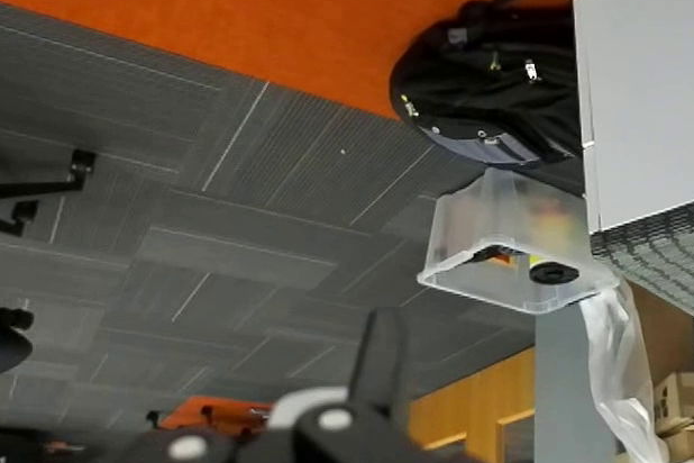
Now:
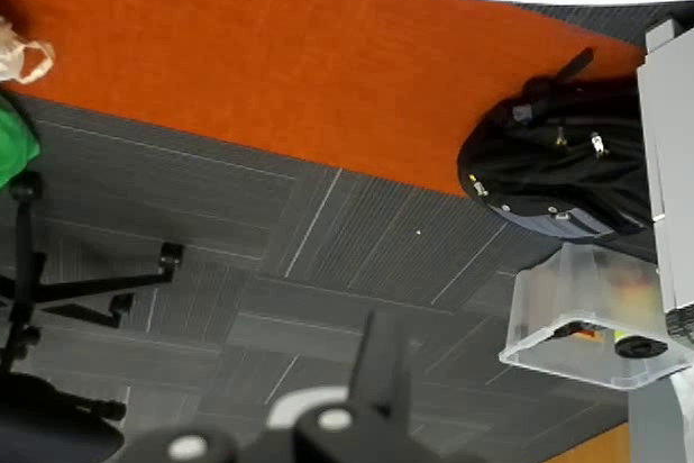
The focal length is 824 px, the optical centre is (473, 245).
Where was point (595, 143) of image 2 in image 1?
[529, 70]
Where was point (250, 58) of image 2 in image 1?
out of view
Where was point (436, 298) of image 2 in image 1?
[355, 219]
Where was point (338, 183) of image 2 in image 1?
[264, 97]
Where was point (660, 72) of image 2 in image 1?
[598, 3]
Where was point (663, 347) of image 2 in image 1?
[575, 274]
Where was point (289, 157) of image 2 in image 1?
[214, 67]
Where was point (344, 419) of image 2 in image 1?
on the gripper
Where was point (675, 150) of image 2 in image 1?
[607, 80]
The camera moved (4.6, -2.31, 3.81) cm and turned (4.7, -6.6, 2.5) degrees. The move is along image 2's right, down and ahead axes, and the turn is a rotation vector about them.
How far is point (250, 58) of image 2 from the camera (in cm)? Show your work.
Same point in image 1: out of view, so can't triangulate
Depth: about 155.6 cm
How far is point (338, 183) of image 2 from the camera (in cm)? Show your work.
Same point in image 1: (264, 97)
Lens distortion: small
With the camera's turn undone = (264, 97) rotated by (-4.7, 6.6, -2.5) degrees = (360, 175)
Parallax in x = 360 - 338 = 22 px
Pixels from centre = 360 - 473 = -113 px
Depth = (focal length * move right - pixels from centre * move ahead) / parallax = (824 * 4.6 - (-113) * 3.81) / 22 = (3790.4 - (-430.53)) / 22 = 4220.93 / 22 = 191.9 cm
